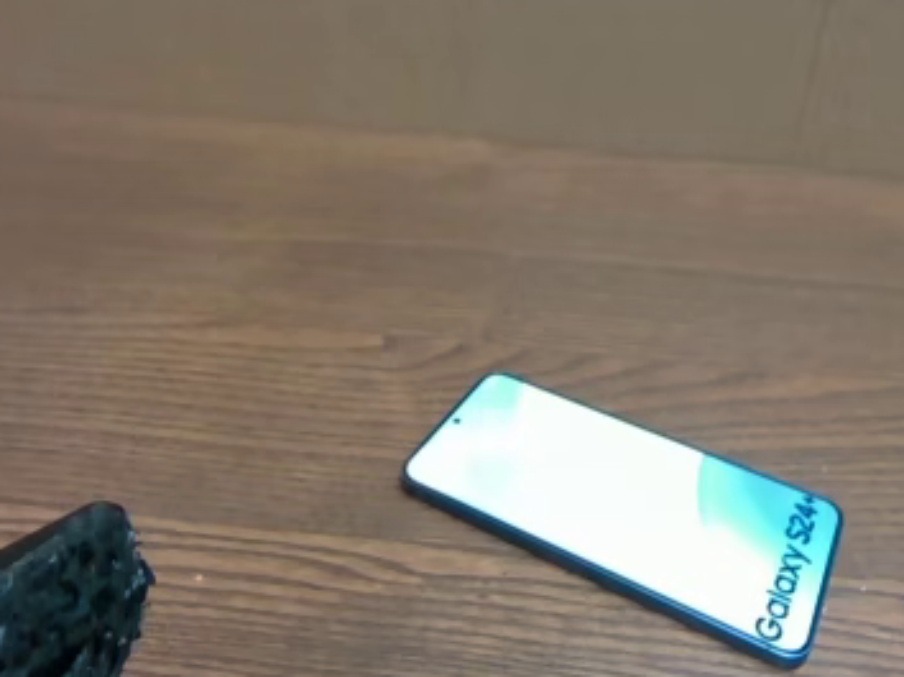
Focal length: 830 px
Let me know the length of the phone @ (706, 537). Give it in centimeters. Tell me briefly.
I'd put the phone @ (706, 537) at 15.8 centimeters.
